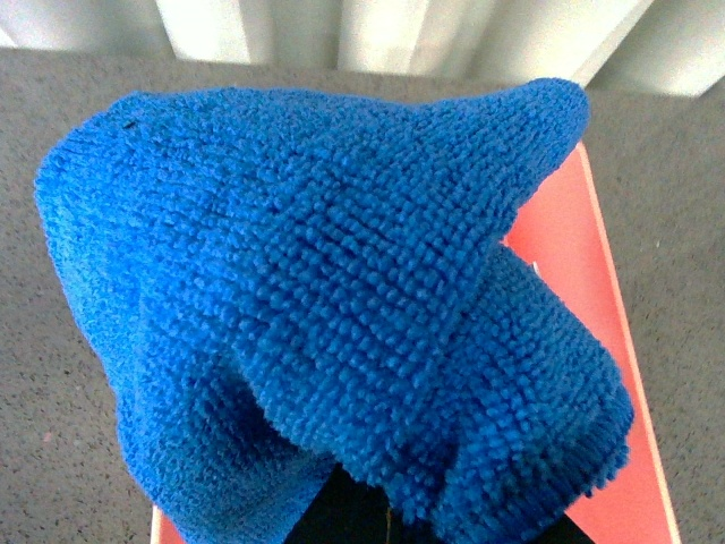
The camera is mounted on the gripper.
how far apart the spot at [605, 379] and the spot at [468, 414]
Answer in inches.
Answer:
The spot at [605, 379] and the spot at [468, 414] are 0.9 in apart.
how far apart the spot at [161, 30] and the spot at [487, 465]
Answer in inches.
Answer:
The spot at [161, 30] and the spot at [487, 465] are 16.8 in apart.
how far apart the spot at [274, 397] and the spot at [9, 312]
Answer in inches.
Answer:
The spot at [274, 397] and the spot at [9, 312] are 13.3 in apart.
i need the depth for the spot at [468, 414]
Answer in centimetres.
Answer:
The camera is separated from the spot at [468, 414] by 6.3 cm.
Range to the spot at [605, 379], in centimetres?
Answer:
The range from the camera to the spot at [605, 379] is 6.8 cm.
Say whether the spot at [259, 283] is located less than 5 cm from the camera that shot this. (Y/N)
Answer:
N
